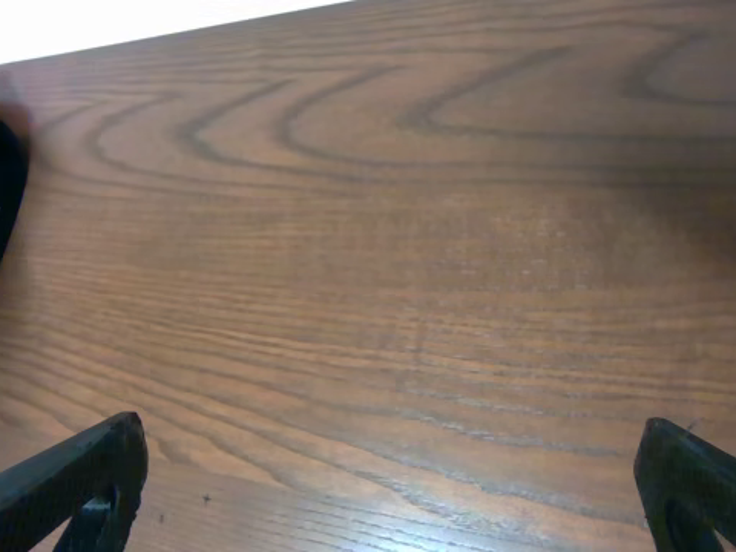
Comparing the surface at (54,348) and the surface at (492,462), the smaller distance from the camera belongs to the surface at (492,462).
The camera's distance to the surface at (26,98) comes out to 20.2 inches.
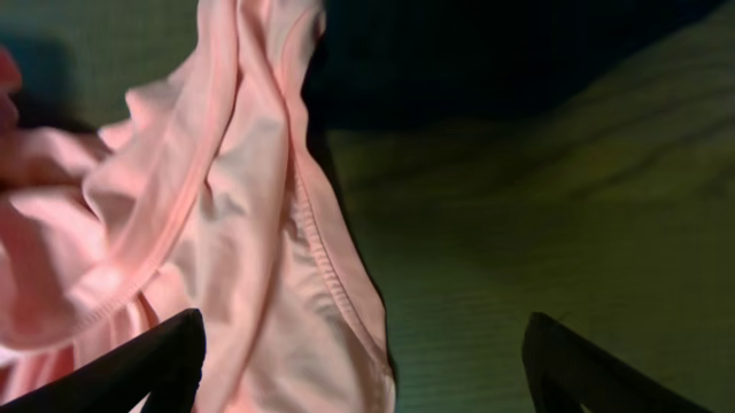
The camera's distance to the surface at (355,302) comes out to 7.4 inches.
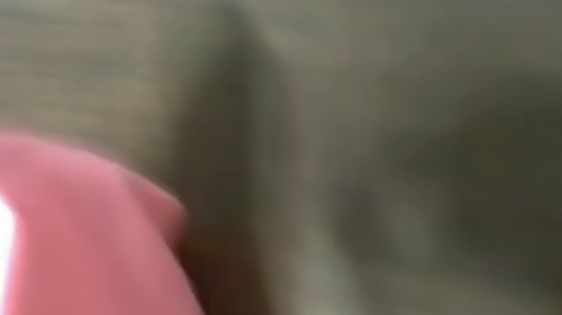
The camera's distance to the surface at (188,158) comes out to 7.3 inches.
